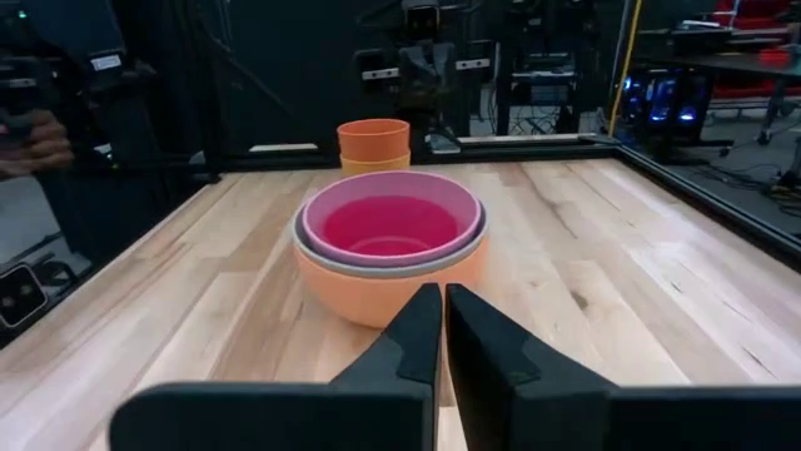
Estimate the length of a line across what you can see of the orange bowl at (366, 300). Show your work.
Real span: about 13.9 cm
Opposite edges: (310, 289), (480, 280)
Apparent span = sqrt((480 - 310)^2 + (289 - 280)^2) = 170 px
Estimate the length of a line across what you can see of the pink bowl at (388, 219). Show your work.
Real span: about 14.5 cm
Opposite edges: (304, 227), (480, 211)
Apparent span = sqrt((480 - 304)^2 + (227 - 211)^2) = 177 px
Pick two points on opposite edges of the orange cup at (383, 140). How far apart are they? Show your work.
Real span: about 7.6 cm
Opposite edges: (339, 140), (408, 140)
Apparent span = 408 - 339 = 69 px
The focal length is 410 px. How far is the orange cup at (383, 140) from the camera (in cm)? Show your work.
Distance from the camera = focal length * real span / apparent span = 410 * 7.6 / 69 = 45.2 cm
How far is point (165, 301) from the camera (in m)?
0.389
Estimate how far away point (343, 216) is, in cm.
38.8
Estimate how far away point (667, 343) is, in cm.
31.5
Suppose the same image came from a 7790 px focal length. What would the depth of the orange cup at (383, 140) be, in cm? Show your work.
Distance from the camera = focal length * real span / apparent span = 7790 * 7.6 / 69 = 858.0 cm
